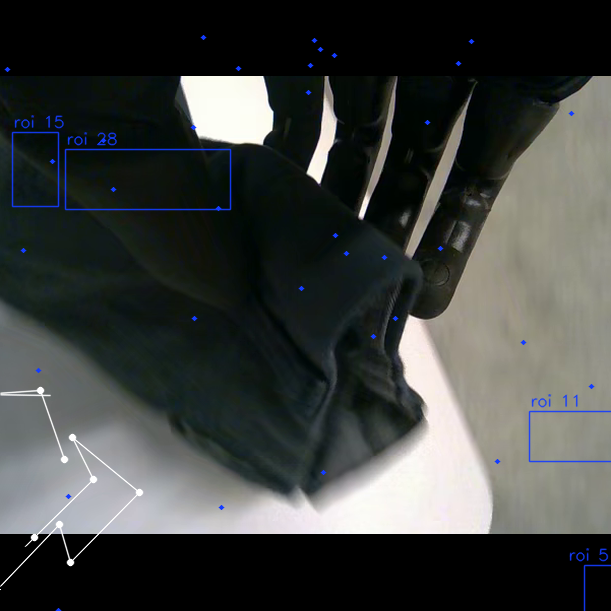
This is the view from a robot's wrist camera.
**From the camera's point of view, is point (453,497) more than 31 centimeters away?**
yes

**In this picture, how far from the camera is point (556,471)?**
55.3 centimeters

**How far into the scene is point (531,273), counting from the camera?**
53.5 centimeters

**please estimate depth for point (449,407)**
60.8 centimeters

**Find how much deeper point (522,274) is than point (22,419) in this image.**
26.4 centimeters

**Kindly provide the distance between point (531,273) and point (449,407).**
22.7 centimeters

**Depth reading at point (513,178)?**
53.0 centimeters

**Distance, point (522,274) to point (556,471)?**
27.9 centimeters

